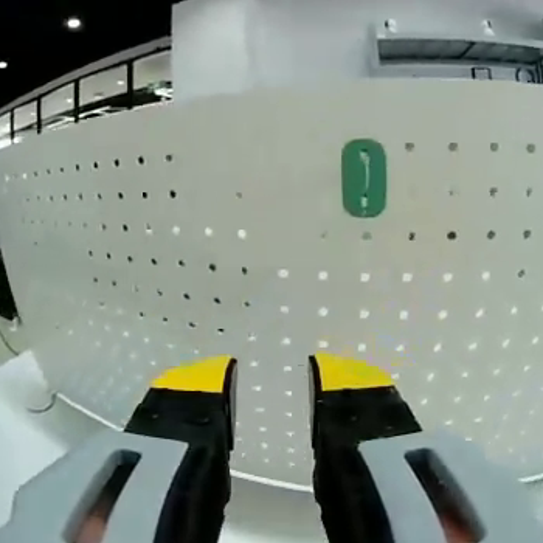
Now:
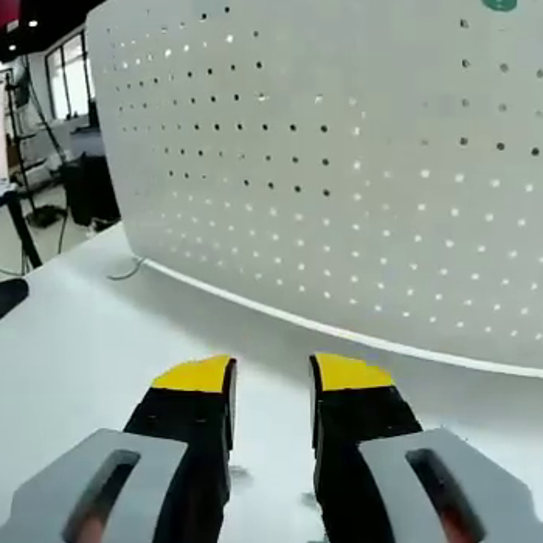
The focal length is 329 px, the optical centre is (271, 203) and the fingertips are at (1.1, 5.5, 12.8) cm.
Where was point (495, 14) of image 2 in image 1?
[359, 222]
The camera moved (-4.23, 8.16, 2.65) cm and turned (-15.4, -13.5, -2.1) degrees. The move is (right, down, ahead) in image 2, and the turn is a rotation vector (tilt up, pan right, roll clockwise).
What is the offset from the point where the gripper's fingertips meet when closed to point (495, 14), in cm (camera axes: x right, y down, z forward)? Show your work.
Same point in image 1: (359, 222)
Lens distortion: too large to triangulate
Depth ≈ 14.1 cm
Right of the camera ≈ 13.7 cm
Down from the camera ≈ -11.6 cm
Offset = (right, down, depth) - fingertips = (13.7, -11.6, 14.1) - (1.1, 5.5, 12.8) = (12.6, -17.1, 1.3) cm
Would closing now pinch that exact spot? no
